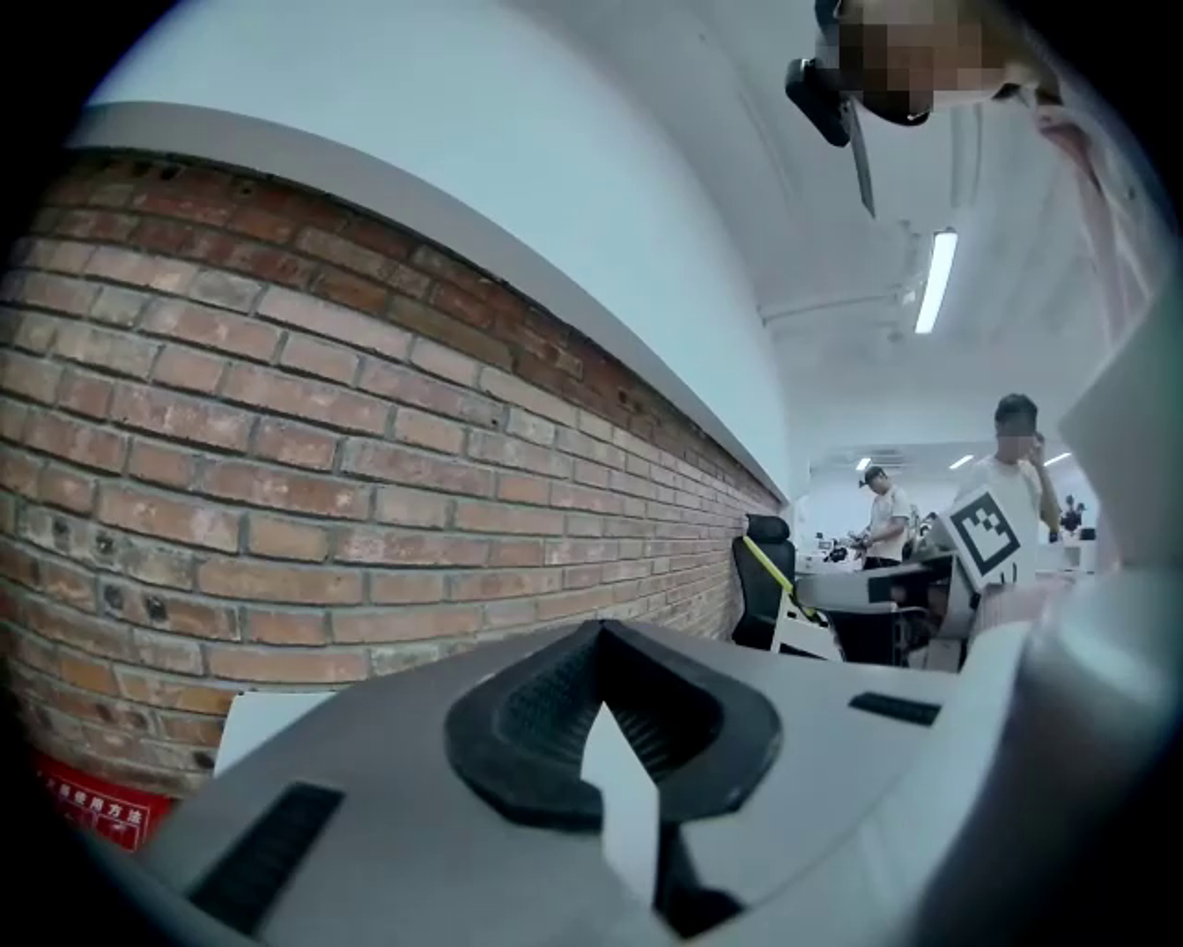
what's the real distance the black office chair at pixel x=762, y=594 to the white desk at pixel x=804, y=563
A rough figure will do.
Close to 1.22m.
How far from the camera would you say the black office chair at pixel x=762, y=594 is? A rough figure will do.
Its depth is about 1.31m.
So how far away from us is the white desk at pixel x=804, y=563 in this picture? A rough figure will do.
The camera is 2.06m from the white desk at pixel x=804, y=563.
